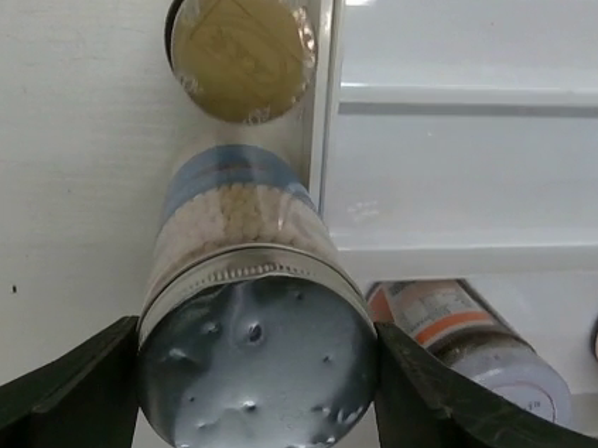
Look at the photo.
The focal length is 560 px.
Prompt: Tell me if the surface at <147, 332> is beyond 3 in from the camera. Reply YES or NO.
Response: YES

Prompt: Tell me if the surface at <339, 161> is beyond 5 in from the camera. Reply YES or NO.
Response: YES

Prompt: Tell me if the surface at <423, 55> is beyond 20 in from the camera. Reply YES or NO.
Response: NO

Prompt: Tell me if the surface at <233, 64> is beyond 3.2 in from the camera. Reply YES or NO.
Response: YES

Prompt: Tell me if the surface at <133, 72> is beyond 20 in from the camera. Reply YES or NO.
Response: NO

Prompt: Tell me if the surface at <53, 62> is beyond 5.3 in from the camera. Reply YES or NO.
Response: YES

